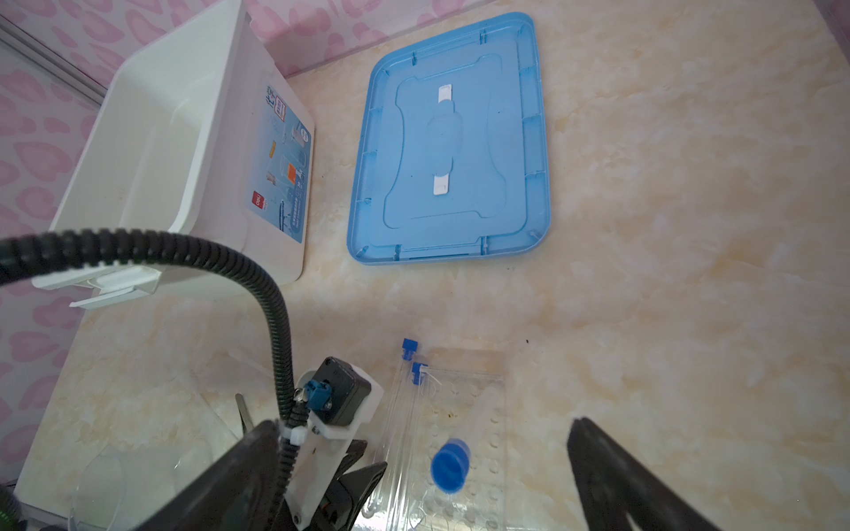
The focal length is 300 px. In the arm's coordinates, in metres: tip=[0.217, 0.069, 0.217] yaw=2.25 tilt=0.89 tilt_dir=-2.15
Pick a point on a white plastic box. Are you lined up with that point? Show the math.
White plastic box: pixel (196, 161)
Going straight down, the gripper lands at: (500, 403)
Offset right in the picture ~ -0.228 m
Offset up in the picture ~ 0.195 m
Picture right, in the arm's axes = (cos(yaw), sin(yaw)) = (cos(2.25), sin(2.25)) = (-0.628, 0.778)
Picture up, in the arm's axes = (-sin(yaw), cos(yaw)) = (-0.778, -0.628)
Move = offset right * picture right + offset up * picture up = -0.228 * (-0.628, 0.778) + 0.195 * (-0.778, -0.628) = (-0.009, -0.300) m
New position = tip + move = (0.217, 0.069) + (-0.009, -0.300) = (0.208, -0.231) m
Length of the move = sqrt((-0.009)**2 + (-0.300)**2) = 0.300 m
Lined up (within 0.02 m)? 0.300 >= 0.02, so no
